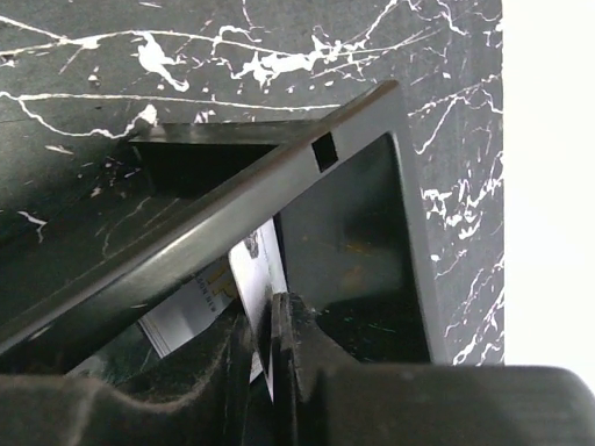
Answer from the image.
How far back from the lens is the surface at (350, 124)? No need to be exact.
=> The surface at (350, 124) sits about 10 centimeters away.
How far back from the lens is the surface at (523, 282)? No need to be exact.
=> The surface at (523, 282) sits about 43 centimeters away.
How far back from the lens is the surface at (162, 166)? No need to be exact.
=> The surface at (162, 166) sits about 14 centimeters away.
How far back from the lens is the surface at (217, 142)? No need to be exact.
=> The surface at (217, 142) sits about 11 centimeters away.
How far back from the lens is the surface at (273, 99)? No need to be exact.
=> The surface at (273, 99) sits about 19 centimeters away.
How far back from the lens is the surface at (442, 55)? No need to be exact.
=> The surface at (442, 55) sits about 28 centimeters away.
